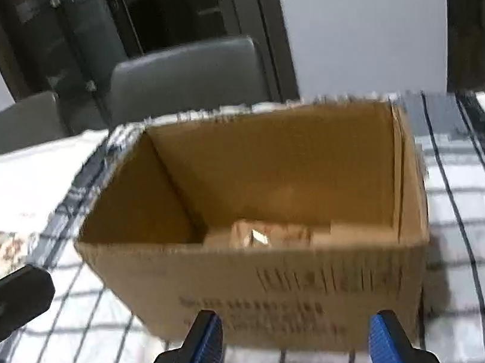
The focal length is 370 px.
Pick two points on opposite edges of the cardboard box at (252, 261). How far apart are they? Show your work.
True size ~ 20.3 cm
Endpoints: (242, 109), (259, 348)
Size in the image = sqrt((259 - 242)**2 + (348 - 109)**2) = 240 px
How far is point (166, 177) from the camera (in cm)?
35.8
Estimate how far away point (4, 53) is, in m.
1.381
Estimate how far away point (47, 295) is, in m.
0.110
